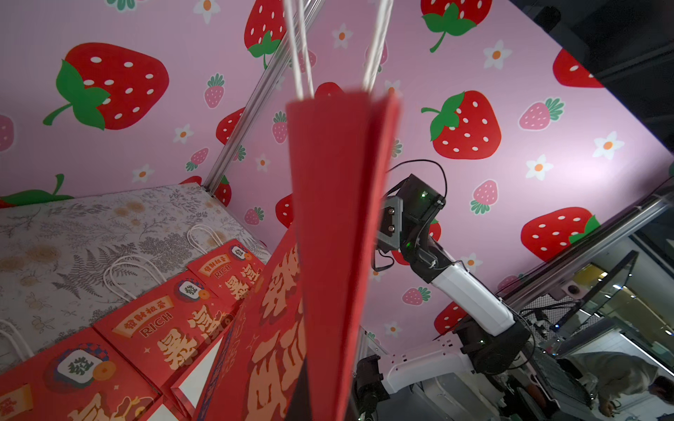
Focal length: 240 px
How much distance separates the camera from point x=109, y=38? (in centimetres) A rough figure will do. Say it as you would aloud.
Thirty-nine centimetres.

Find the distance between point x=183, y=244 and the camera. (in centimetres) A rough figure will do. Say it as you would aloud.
Sixty-two centimetres.

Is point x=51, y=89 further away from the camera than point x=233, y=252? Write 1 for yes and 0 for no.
0

